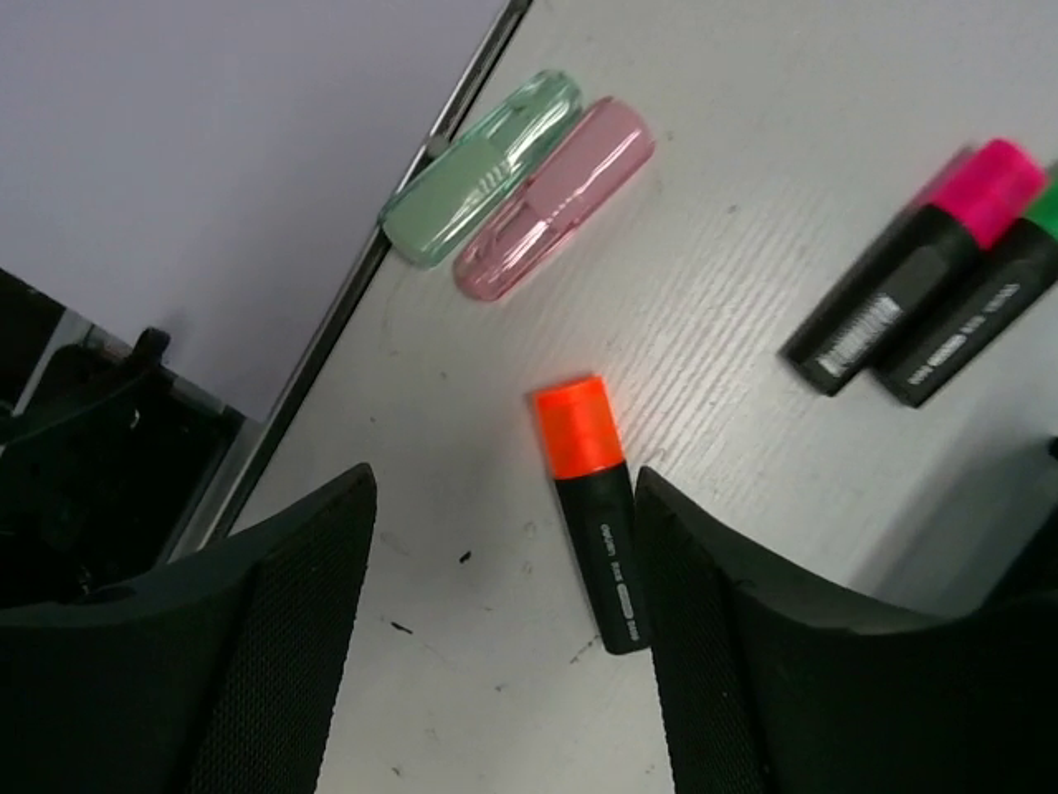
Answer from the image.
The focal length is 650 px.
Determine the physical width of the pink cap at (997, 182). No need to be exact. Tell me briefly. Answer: Measured across, the pink cap at (997, 182) comes to 32mm.
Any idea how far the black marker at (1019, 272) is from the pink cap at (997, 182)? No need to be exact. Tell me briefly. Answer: Going straight from the black marker at (1019, 272) to the pink cap at (997, 182) covers 32mm.
